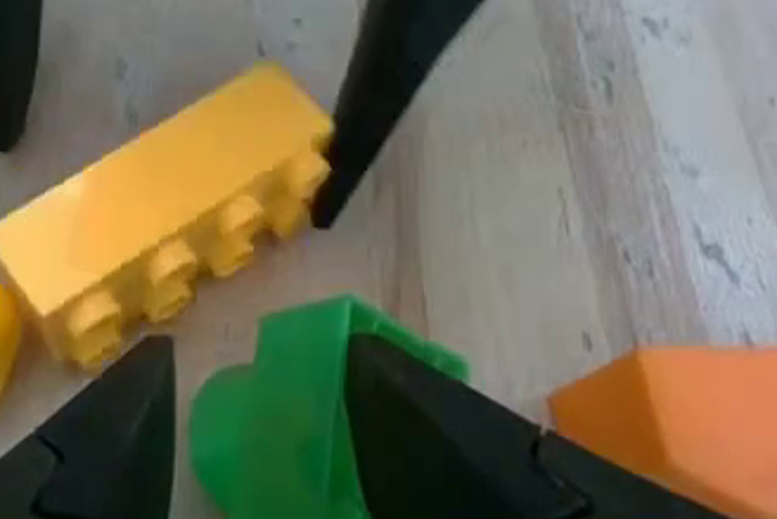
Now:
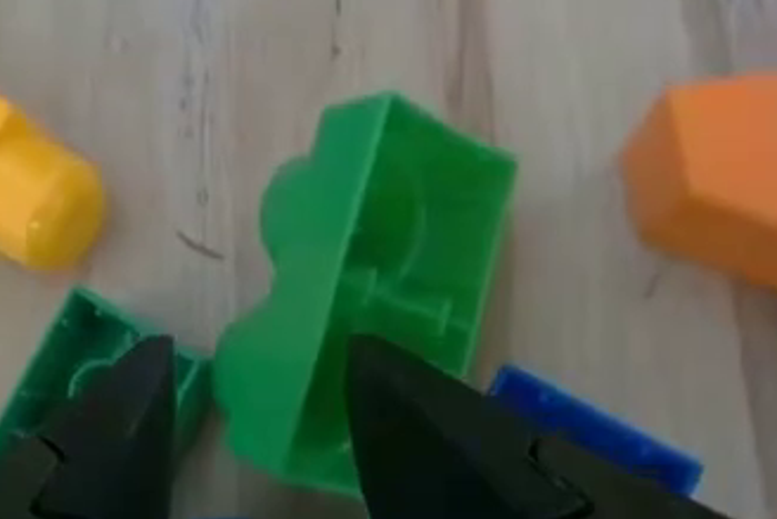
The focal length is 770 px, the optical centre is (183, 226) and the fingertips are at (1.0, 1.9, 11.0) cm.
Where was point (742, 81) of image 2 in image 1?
[700, 348]
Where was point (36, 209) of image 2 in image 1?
out of view
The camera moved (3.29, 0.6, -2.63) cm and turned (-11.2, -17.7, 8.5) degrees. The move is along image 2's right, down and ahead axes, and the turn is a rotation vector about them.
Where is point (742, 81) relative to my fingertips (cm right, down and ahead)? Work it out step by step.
Match in image 1: (700, 348)
Lens distortion: small
Corrected for the turn = (700, 348) rotated by (11.2, 17.7, -8.5) degrees = (1156, 86)
Shift in x = 1156 - 742 = 414 px
Pixels from centre = 1156 - 183 = 973 px
Depth = (focal length * move right - pixels from centre * move ahead) / shift = (770 * 3.29 - 973 * (-2.63)) / 414 = (2533.3 - (-2558.99)) / 414 = 5092.29 / 414 = 12.3 cm
Right of the camera = (x - centre x) * depth / focal length = (742 - 183) * 12.3 / 770 = 8.9 cm
Down from the camera = (y - centre y) * depth / focal length = (81 - 226) * 12.3 / 770 = -2.3 cm
Offset = (right, down, depth) - fingertips = (8.9, -2.3, 12.3) - (1.0, 1.9, 11.0) = (7.9, -4.2, 1.3) cm
Between the fingers? no
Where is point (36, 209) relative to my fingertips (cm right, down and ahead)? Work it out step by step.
Match in image 1: out of view, so can't triangulate
Depth ~ 16.4 cm
Right of the camera = (x - centre x) * depth / focal length = (36 - 183) * 16.4 / 770 = -3.1 cm
Down from the camera = (y - centre y) * depth / focal length = (209 - 226) * 16.4 / 770 = -0.4 cm
Offset = (right, down, depth) - fingertips = (-3.1, -0.4, 16.4) - (1.0, 1.9, 11.0) = (-4.1, -2.3, 5.4) cm
Between the fingers? no
